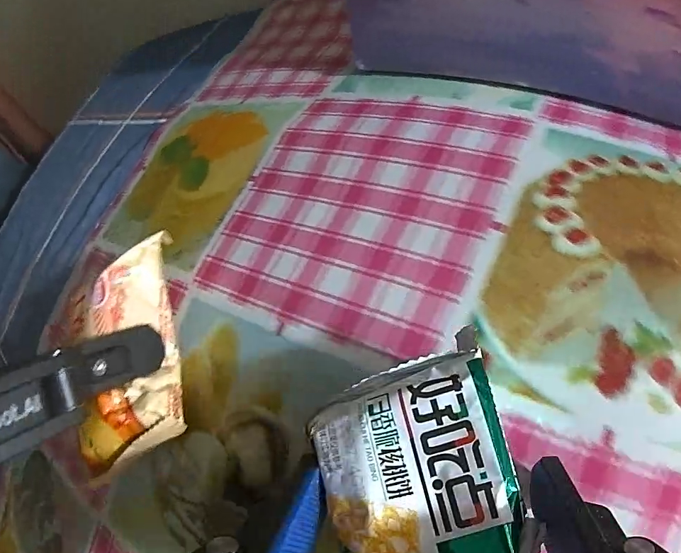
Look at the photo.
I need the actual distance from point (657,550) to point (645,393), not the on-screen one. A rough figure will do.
0.06 m
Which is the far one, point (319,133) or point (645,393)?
point (319,133)
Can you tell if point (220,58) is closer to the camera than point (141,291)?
no
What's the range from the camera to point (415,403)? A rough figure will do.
0.11 m
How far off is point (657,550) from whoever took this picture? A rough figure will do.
0.05 m
